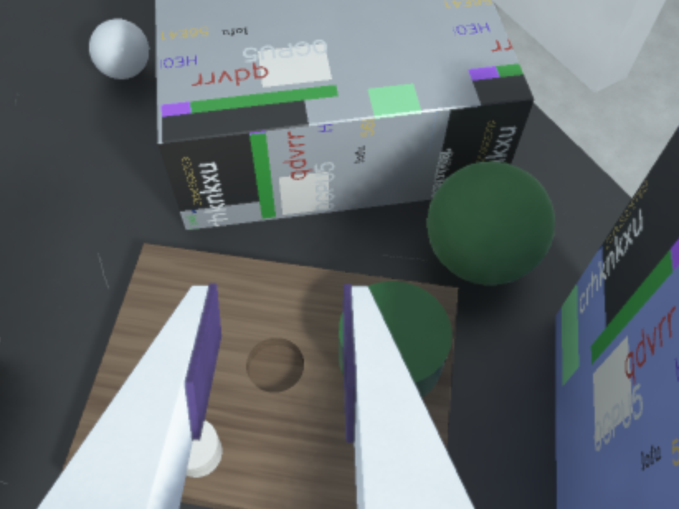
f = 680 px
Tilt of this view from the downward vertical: 31 degrees
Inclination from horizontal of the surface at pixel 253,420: 0 degrees
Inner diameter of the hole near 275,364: 3.0 cm
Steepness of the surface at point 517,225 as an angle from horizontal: 37 degrees
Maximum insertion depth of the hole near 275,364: 1.1 cm
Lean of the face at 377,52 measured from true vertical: 90 degrees
